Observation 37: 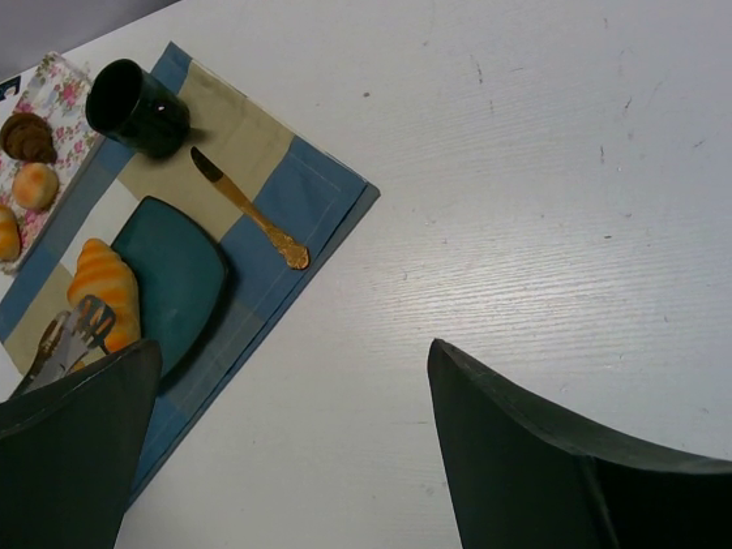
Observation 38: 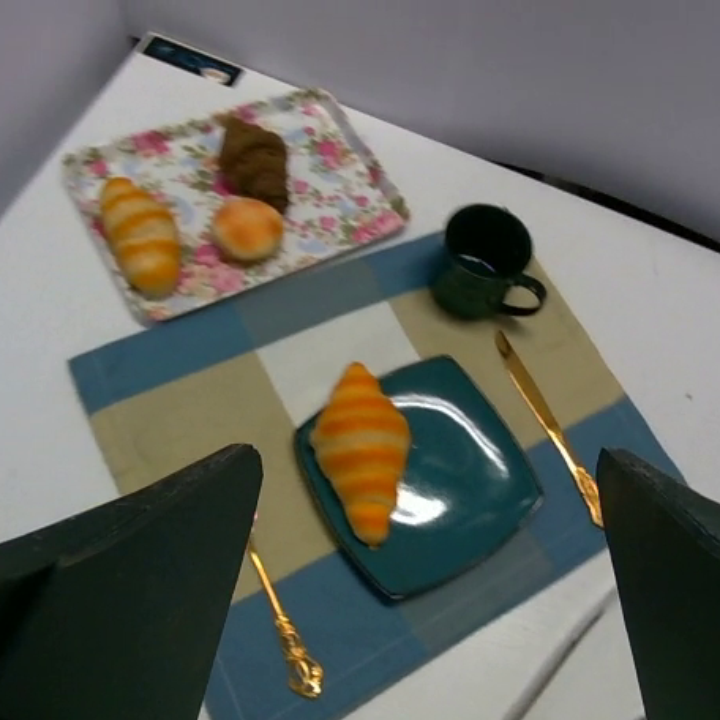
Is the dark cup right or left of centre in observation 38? right
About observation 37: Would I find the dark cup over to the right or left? left
